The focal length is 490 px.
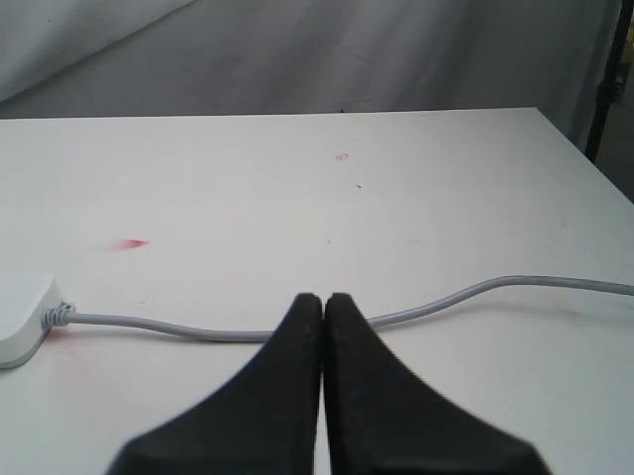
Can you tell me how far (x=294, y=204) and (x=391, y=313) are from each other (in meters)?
0.168

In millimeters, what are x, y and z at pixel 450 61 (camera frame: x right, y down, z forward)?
(250, -289, 914)

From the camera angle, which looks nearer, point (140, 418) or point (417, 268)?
point (140, 418)

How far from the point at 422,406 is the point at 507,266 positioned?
0.370m

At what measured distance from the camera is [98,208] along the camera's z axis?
1.590 ft

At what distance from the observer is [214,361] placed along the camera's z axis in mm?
329

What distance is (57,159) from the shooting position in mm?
569

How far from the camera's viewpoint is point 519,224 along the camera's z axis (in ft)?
1.501

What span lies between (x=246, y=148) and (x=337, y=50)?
15.81 inches

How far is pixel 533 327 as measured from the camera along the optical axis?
0.353m

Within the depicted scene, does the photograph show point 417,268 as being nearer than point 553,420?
No

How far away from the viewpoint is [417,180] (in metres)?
0.525

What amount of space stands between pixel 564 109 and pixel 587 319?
0.724 m

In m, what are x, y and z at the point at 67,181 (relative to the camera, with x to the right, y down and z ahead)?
(-0.266, -0.038, 0.528)

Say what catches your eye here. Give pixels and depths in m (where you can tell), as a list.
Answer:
- dark stand [606, 80]: 0.886 m
- cord [426, 309]

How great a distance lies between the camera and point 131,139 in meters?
0.612

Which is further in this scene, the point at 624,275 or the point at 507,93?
the point at 507,93

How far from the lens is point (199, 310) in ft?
1.211
